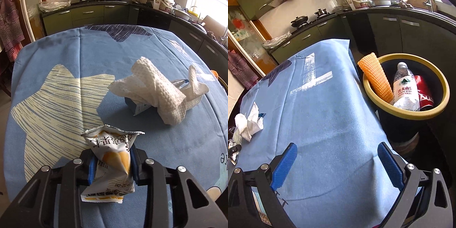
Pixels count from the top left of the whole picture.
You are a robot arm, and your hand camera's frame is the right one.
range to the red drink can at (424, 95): 22.2cm
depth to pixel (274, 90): 31.2cm
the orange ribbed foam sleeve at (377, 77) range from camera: 24.5cm
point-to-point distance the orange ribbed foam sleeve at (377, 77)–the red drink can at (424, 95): 14.1cm
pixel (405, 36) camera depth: 43.4cm
